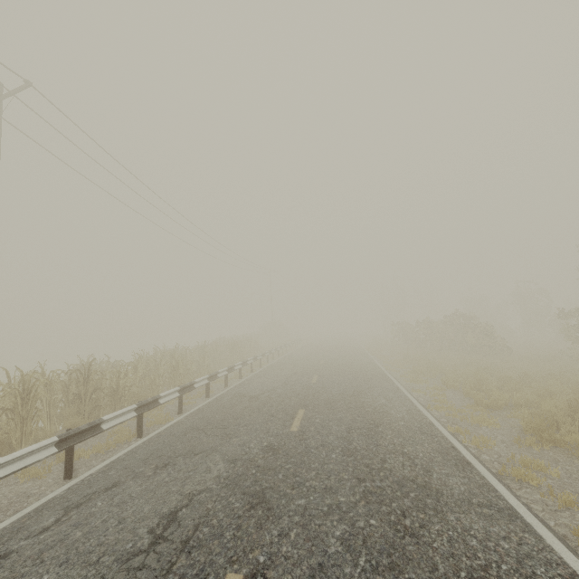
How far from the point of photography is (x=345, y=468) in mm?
5184

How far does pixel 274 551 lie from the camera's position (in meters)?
3.31

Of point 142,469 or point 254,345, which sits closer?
point 142,469

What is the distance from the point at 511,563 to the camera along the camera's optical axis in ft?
10.4

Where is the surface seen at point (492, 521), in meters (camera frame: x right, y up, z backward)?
(2.69, -3.07, -3.83)

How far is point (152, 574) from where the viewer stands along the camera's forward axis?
3061mm

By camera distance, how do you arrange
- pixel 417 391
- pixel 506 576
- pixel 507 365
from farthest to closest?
pixel 507 365 > pixel 417 391 > pixel 506 576

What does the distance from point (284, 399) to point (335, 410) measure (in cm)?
209

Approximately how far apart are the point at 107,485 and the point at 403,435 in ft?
19.8

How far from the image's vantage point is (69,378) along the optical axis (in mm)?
8641

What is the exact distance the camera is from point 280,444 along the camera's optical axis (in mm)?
6242

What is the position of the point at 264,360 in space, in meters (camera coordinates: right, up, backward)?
(-2.02, -5.78, -23.55)

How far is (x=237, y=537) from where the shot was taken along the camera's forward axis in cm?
353

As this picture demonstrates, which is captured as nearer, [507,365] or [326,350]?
[507,365]

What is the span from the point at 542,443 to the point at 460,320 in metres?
19.7

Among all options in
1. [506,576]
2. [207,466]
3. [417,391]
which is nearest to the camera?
[506,576]

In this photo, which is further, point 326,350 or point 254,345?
point 326,350

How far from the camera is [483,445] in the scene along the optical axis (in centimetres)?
640

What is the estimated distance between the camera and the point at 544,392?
948 centimetres

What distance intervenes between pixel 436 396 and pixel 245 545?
31.8 ft
